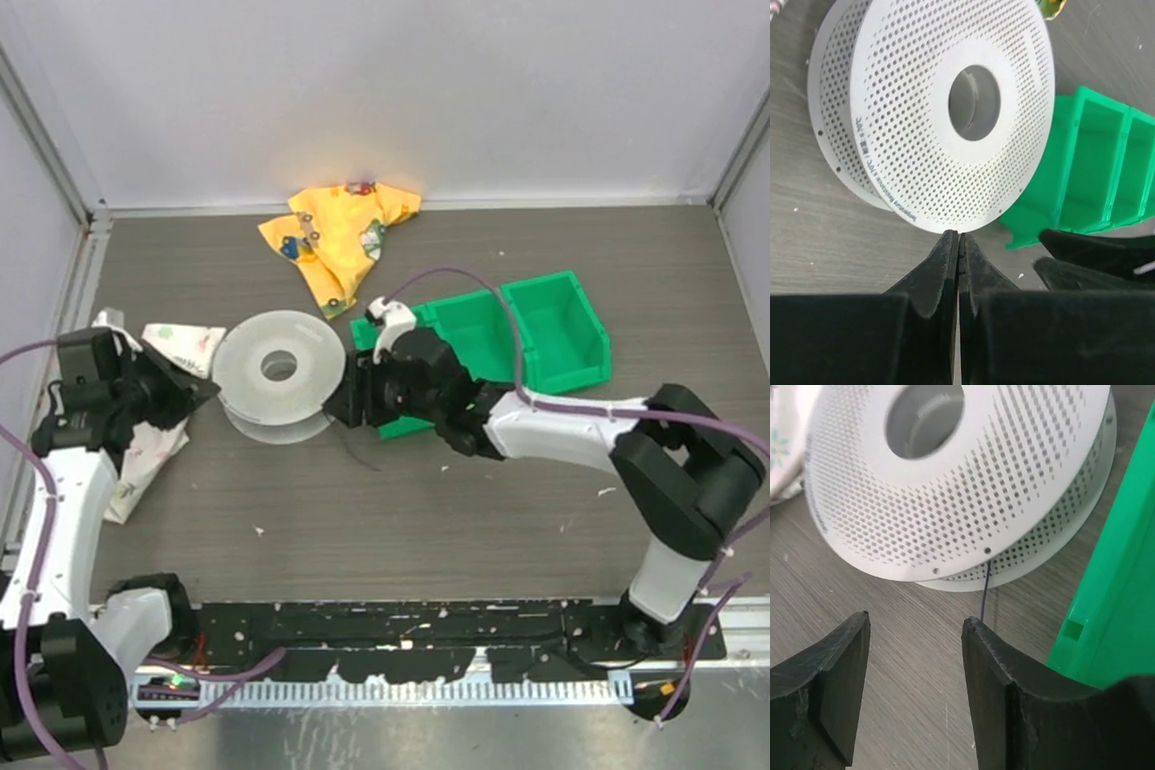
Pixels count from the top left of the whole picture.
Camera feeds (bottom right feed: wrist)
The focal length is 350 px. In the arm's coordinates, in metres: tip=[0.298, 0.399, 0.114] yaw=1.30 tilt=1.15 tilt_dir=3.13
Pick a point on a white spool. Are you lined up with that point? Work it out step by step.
White spool: at (963, 489)
Going straight down, the gripper lands at: (991, 634)
Offset right in the image ≈ 0.012 m, after correcting for the viewing angle (in raw pixels, the point is left of the landing spot)
Offset up in the image ≈ 0.073 m
Image right, in the arm's axes = (cos(yaw), sin(yaw)) = (cos(1.30), sin(1.30)) = (0.267, 0.964)
Image up, in the arm's axes = (-sin(yaw), cos(yaw)) = (-0.964, 0.267)
Move = offset right · image right + offset up · image up = 0.012 · (0.267, 0.964) + 0.073 · (-0.964, 0.267) = (-0.067, 0.031) m
Target = tip + move = (0.298, 0.399) + (-0.067, 0.031) = (0.231, 0.430) m
Distance to move = √((-0.067)² + 0.031²) = 0.074 m
Lined up (within 0.02 m)? 0.074 ≥ 0.02, so no
